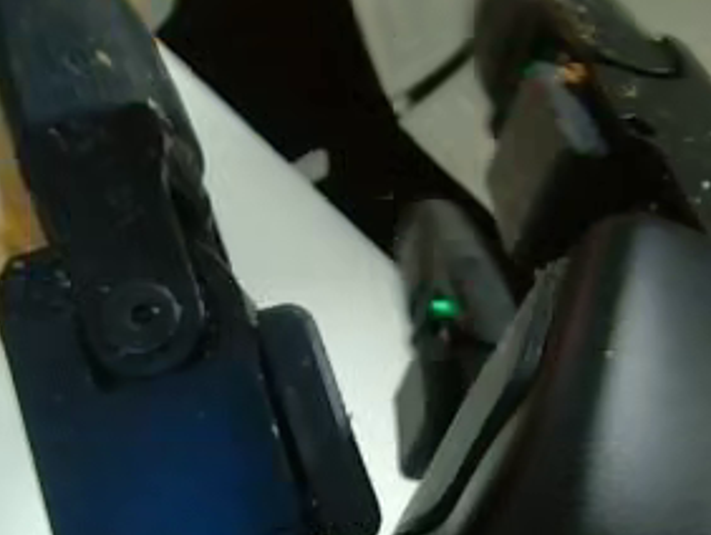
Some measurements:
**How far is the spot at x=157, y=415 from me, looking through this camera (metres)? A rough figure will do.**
0.07 metres.

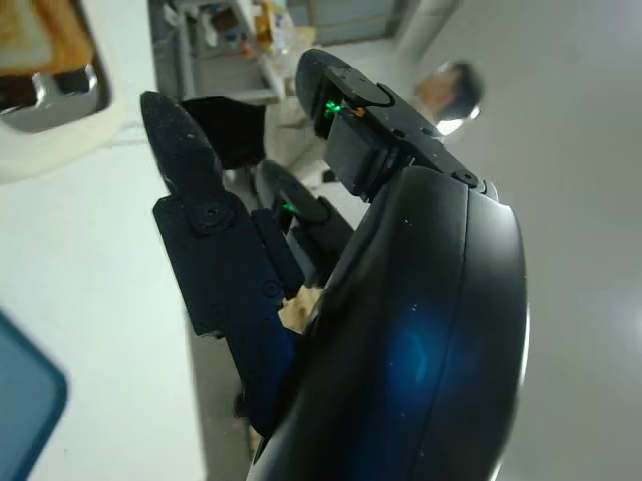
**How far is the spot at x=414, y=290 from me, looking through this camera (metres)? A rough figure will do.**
0.06 metres.

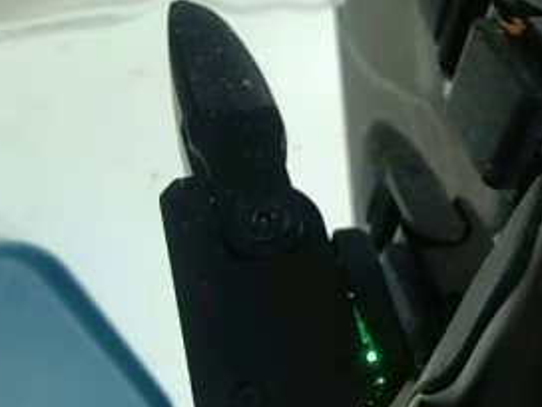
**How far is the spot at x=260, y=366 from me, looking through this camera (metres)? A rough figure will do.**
0.07 metres.

